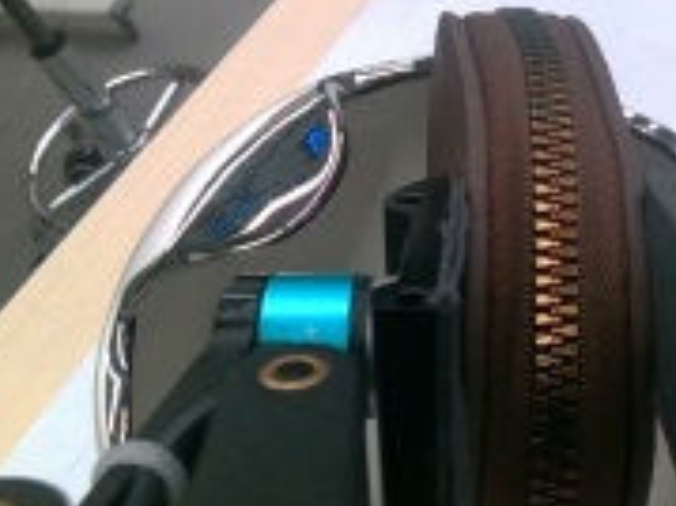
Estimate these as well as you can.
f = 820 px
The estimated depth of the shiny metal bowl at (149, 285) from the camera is 6.1 inches.
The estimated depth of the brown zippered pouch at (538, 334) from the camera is 3.6 inches.
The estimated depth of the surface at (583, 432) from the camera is 3.6 inches.
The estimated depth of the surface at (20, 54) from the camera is 68.2 inches.
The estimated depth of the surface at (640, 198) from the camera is 3.8 inches.
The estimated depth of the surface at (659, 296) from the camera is 3.5 inches.
